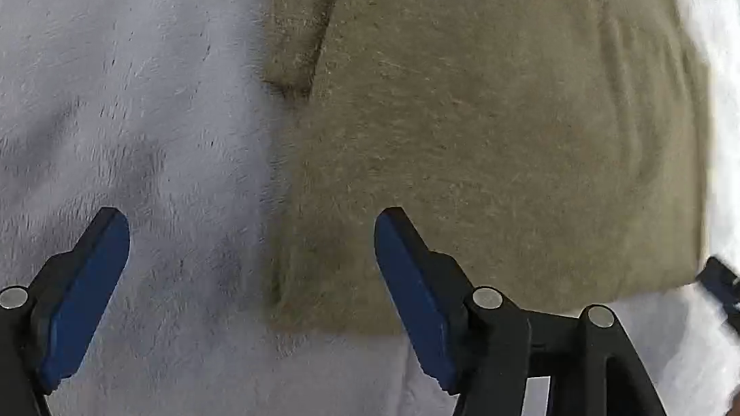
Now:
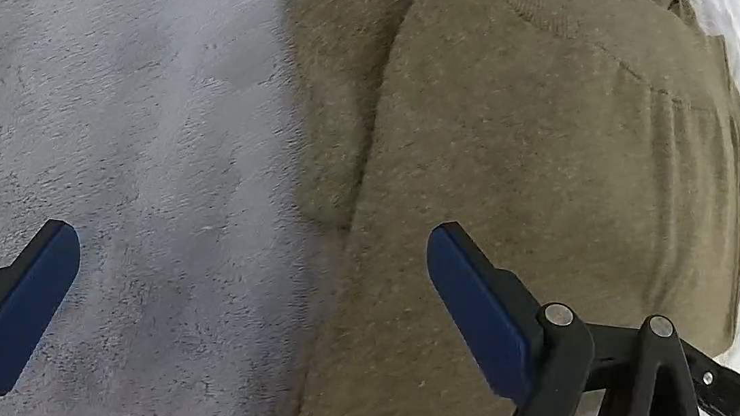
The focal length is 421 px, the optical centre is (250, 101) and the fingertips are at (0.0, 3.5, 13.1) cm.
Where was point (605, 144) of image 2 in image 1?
[554, 32]
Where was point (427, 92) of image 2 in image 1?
out of view
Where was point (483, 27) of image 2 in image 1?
out of view
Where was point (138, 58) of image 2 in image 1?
out of view
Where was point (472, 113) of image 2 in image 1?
out of view
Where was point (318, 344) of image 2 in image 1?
[290, 220]
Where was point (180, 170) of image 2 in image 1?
[154, 37]
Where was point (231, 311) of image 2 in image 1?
[204, 179]
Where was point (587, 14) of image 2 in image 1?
out of view
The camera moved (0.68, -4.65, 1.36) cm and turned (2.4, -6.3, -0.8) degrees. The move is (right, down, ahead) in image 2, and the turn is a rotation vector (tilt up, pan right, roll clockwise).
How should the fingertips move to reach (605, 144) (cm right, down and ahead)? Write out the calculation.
Same point in image 1: (554, 32)
Lens distortion: too large to triangulate
Depth by eye ≈ 16.2 cm
Right of the camera ≈ 18.8 cm
Down from the camera ≈ 2.2 cm
Offset = (right, down, depth) - fingertips = (18.8, 2.2, 16.2) - (0.0, 3.5, 13.1) = (18.8, -1.3, 3.1) cm
Between the fingers? no
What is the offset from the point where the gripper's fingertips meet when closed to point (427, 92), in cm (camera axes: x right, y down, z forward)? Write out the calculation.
Same point in image 1: out of view, so can't triangulate
Depth by eye ≈ 16.4 cm
Right of the camera ≈ 7.4 cm
Down from the camera ≈ -0.4 cm
Offset = (right, down, depth) - fingertips = (7.4, -0.4, 16.4) - (0.0, 3.5, 13.1) = (7.4, -3.9, 3.3) cm
Between the fingers? no
